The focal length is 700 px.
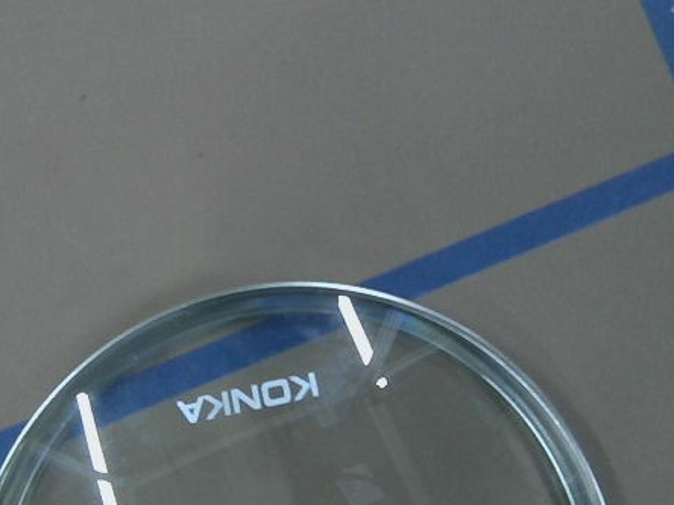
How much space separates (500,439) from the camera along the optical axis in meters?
0.20

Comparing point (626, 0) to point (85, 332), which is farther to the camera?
point (626, 0)

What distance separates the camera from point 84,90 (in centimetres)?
20.0

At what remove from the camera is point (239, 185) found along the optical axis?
0.659ft

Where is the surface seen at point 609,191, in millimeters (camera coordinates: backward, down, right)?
(-209, -17, 78)

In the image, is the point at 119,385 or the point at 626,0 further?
the point at 626,0

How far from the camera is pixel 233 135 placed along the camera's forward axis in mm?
202

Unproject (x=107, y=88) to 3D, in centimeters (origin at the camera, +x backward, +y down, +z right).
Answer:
(-20.0, -4.7, -6.5)

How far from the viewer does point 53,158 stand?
19.7cm

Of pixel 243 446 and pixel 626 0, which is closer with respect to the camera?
pixel 243 446

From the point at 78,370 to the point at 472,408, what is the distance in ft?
0.36

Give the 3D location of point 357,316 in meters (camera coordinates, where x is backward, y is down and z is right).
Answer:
(-0.198, 0.018, 0.006)

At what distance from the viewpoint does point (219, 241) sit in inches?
7.83

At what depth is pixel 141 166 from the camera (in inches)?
7.84

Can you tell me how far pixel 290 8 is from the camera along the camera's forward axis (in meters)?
0.21

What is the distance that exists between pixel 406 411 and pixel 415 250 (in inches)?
1.80

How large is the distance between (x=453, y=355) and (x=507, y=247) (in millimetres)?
35

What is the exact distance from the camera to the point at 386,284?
202 millimetres

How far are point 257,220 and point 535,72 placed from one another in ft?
0.30

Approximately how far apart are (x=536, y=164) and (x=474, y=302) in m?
0.04

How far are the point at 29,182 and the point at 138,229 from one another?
0.110ft
